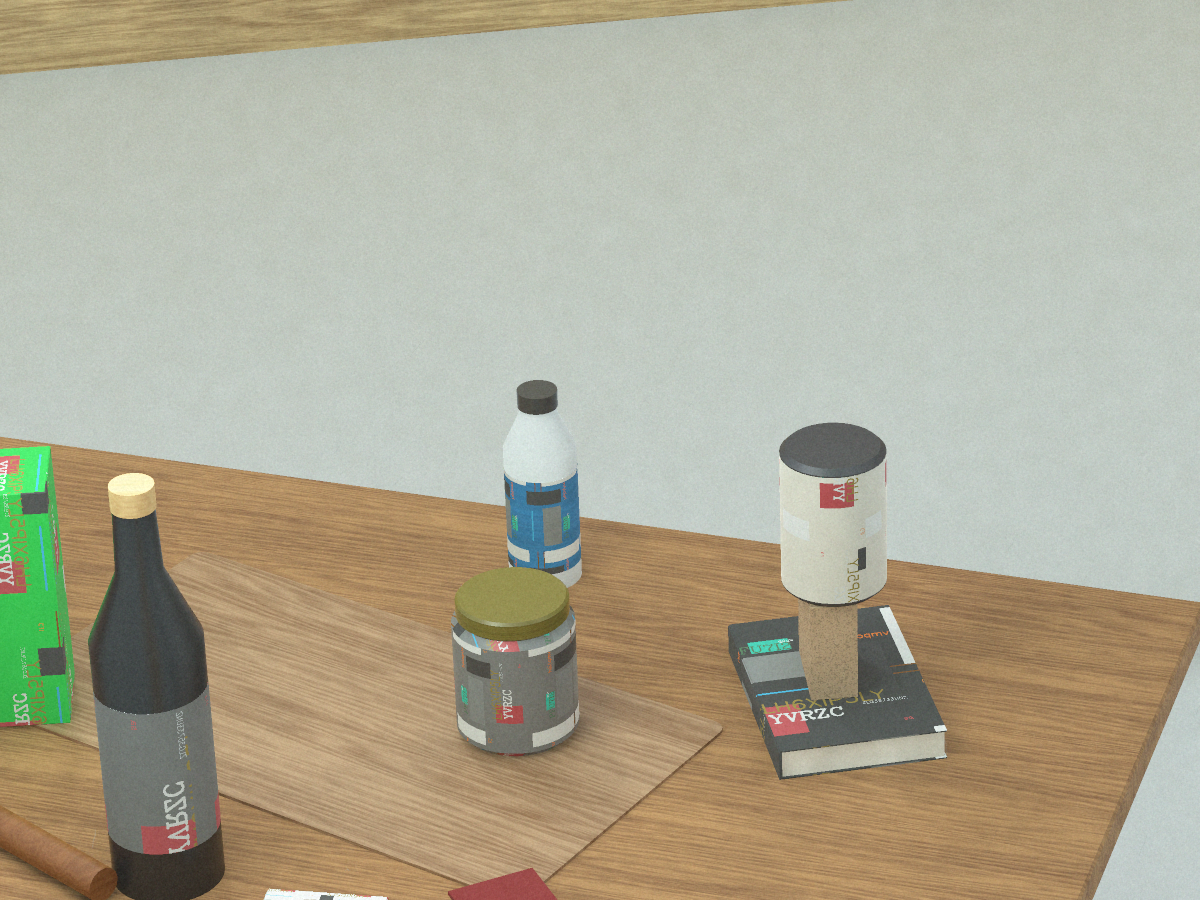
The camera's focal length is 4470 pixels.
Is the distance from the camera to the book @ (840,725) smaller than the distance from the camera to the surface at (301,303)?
yes

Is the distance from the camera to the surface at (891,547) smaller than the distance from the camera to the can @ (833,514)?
no

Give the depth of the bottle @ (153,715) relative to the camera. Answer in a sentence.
By my estimate, the bottle @ (153,715) is 2.92 metres from the camera.

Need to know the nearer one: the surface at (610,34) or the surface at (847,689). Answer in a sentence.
Of the surface at (610,34) and the surface at (847,689), the one in front from the camera's view is the surface at (847,689).

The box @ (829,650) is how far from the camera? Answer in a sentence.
Seen from the camera, the box @ (829,650) lies at a depth of 3.12 metres.

